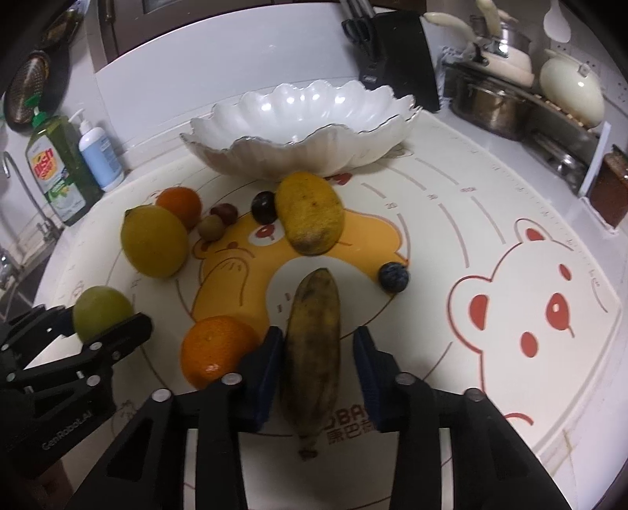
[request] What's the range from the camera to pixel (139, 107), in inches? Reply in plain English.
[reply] Pixel (139, 107) lies at roughly 11.4 inches from the camera.
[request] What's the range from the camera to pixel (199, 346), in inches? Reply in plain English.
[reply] Pixel (199, 346) lies at roughly 4.1 inches from the camera.
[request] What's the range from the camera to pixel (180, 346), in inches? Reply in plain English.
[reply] Pixel (180, 346) lies at roughly 5.5 inches from the camera.
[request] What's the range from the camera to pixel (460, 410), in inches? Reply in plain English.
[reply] Pixel (460, 410) lies at roughly 2.5 inches from the camera.
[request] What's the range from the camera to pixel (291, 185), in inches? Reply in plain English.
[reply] Pixel (291, 185) lies at roughly 6.9 inches from the camera.
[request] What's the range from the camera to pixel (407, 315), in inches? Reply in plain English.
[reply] Pixel (407, 315) lies at roughly 5.6 inches from the camera.
